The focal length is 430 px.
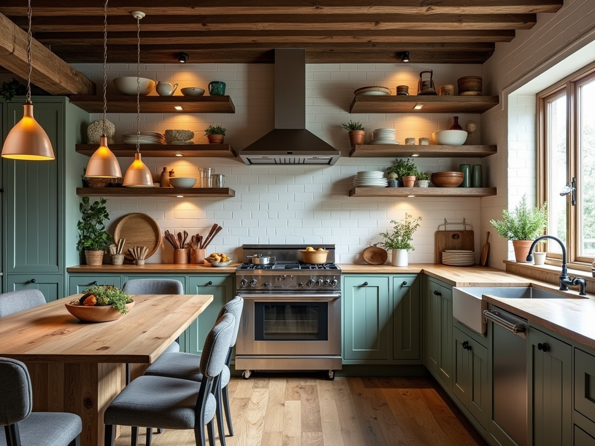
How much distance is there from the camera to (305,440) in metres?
2.70

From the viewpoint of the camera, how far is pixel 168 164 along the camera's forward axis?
4.45 metres

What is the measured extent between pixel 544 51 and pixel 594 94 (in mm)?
493

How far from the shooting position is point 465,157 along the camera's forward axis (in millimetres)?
4324

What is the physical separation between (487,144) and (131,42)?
350 cm

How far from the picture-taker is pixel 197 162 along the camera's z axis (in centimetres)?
444

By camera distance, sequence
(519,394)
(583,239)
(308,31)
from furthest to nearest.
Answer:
(308,31)
(583,239)
(519,394)

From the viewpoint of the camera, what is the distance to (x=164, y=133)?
14.2 feet

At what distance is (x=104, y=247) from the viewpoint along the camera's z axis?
4254 millimetres

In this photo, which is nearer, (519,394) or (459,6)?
(519,394)

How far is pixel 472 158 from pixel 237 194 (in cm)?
244

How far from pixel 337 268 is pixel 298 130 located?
1.37 meters

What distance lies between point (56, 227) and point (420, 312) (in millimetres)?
3394

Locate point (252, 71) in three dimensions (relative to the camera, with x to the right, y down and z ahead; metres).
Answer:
(-0.46, -1.57, 4.41)

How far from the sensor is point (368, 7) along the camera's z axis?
125 inches

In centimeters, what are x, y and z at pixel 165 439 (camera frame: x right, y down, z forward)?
(-84, 138, 273)

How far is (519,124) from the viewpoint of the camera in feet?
12.4

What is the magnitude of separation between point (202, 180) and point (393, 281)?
2.08 m

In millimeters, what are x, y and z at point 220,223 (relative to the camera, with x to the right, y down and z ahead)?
(-801, 3, 4445)

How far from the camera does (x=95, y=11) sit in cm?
319

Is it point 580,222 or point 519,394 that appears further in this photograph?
point 580,222

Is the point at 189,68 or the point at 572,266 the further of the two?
the point at 189,68

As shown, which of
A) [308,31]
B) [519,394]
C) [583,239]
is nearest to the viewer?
[519,394]
